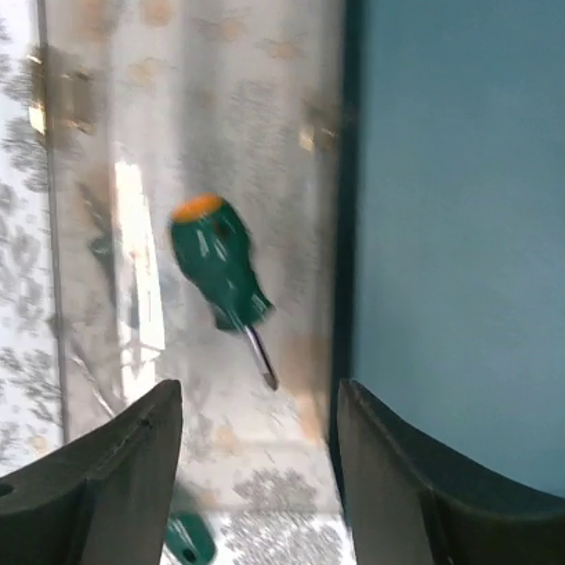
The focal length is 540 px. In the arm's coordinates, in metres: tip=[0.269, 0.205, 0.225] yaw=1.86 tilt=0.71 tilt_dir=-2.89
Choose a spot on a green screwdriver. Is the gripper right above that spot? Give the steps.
Green screwdriver: pixel (210, 234)
Spot straight below the gripper: (255, 330)
Gap right in the image ≈ -0.019 m
Gap up in the image ≈ 0.042 m
Image right, in the arm's axes = (cos(yaw), sin(yaw)) = (cos(1.86), sin(1.86)) = (-0.285, 0.958)
Image up, in the arm's axes = (-sin(yaw), cos(yaw)) = (-0.958, -0.285)
Move = gap right · image right + gap up · image up = -0.019 · (-0.285, 0.958) + 0.042 · (-0.958, -0.285) = (-0.035, -0.030) m
Target = tip + move = (0.269, 0.205) + (-0.035, -0.030) = (0.234, 0.175) m
Distance to move = √((-0.035)² + (-0.030)²) = 0.046 m
Lined up (within 0.02 m)? 0.046 ≥ 0.02, so no
